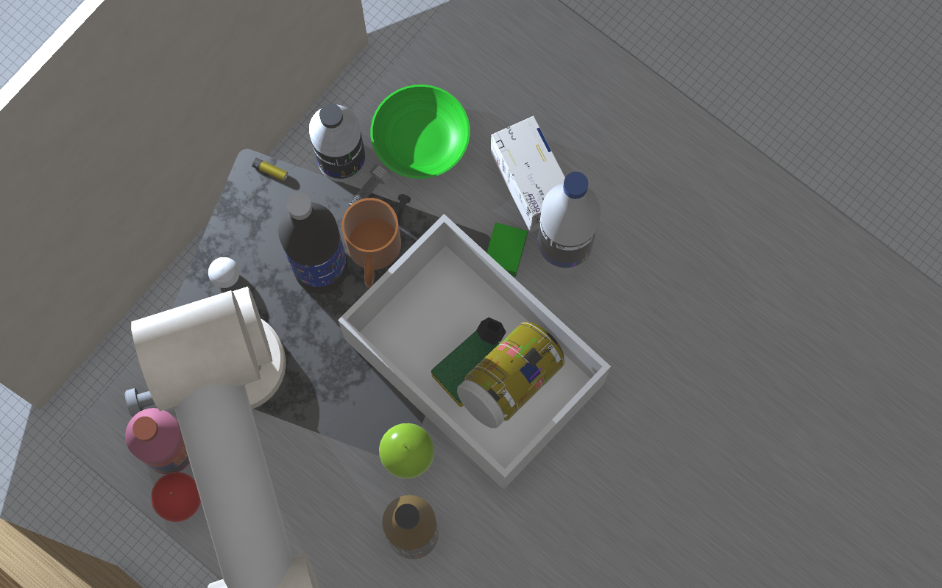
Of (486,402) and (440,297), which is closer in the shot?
(486,402)

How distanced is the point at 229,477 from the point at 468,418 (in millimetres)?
564

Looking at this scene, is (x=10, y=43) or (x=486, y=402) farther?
(x=10, y=43)

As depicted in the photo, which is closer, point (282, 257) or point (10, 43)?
point (282, 257)

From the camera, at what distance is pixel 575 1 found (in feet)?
11.06

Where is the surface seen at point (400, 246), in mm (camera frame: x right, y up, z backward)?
(-98, 66, -2356)

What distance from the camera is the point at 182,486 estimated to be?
2.22m

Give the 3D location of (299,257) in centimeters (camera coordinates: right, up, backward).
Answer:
(-21.9, 4.7, -216.3)

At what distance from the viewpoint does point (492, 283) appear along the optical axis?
231.4cm

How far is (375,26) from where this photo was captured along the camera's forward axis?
3.36 metres

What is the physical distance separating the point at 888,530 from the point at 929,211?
3.792 ft

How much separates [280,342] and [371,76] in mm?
1154

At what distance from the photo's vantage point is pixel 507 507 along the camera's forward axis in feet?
7.46

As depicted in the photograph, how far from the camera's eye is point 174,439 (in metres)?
2.17

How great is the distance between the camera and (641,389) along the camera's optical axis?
231.0cm

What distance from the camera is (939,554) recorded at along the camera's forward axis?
2255 millimetres

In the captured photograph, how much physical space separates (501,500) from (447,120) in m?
0.54
